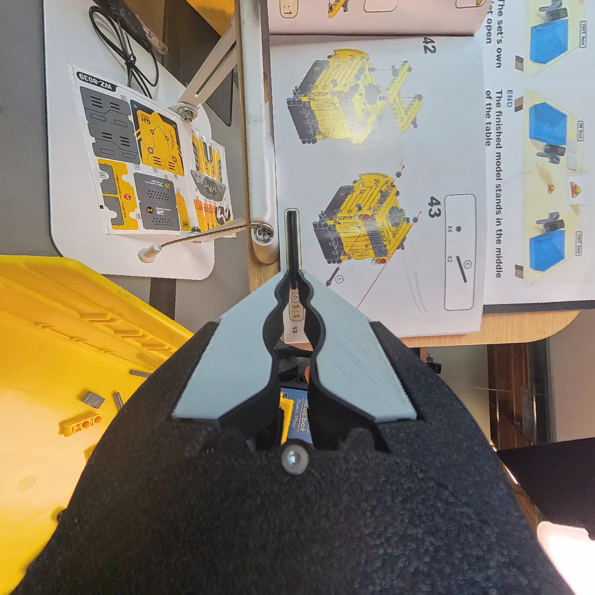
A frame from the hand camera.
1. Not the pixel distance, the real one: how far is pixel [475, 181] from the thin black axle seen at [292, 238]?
117 mm
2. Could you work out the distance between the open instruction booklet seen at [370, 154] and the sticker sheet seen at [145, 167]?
213 mm
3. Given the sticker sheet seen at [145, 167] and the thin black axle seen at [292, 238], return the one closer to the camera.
the thin black axle
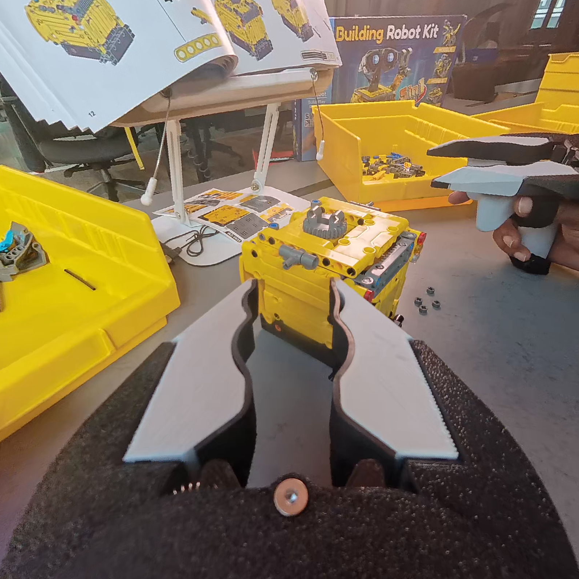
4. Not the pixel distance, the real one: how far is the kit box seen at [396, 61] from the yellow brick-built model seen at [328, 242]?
603 mm
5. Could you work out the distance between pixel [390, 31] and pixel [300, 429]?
685 mm
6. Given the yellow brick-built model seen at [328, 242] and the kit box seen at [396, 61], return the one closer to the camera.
the yellow brick-built model
